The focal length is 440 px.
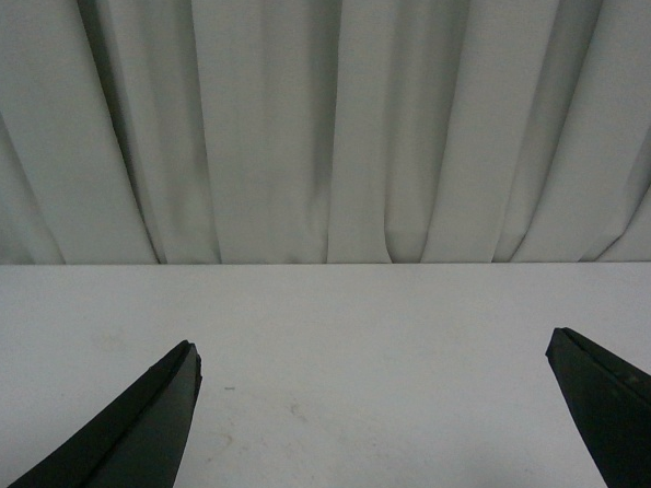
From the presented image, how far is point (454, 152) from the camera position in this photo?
47.6 centimetres

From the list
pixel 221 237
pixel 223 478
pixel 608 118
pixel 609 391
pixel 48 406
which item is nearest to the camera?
pixel 609 391

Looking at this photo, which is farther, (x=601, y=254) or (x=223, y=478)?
(x=601, y=254)

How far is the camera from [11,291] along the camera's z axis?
0.543 m

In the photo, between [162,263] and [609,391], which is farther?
[162,263]

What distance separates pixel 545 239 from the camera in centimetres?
56.4

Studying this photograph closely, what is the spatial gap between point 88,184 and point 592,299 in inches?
24.67

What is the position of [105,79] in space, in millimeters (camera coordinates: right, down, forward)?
(-234, -175, 458)

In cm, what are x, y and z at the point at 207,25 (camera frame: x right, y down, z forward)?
(-11.0, -20.4, 40.4)

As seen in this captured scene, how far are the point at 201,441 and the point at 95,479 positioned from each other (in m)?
0.336

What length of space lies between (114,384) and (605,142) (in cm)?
56.7

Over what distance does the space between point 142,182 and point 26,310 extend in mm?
206

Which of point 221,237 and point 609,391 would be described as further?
point 221,237

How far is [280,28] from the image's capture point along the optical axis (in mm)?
415

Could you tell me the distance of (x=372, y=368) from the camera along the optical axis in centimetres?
43.9

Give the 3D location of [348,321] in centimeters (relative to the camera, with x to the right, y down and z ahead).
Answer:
(2.6, 8.8, 50.0)

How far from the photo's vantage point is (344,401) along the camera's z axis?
0.402m

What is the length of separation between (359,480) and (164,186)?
37.7 centimetres

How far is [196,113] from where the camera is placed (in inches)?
18.59

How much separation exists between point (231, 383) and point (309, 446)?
0.103 metres

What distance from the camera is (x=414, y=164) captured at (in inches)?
20.03

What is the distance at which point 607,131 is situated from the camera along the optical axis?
1.518ft

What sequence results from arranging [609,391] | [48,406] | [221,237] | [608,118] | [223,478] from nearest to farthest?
[609,391] → [223,478] → [48,406] → [608,118] → [221,237]
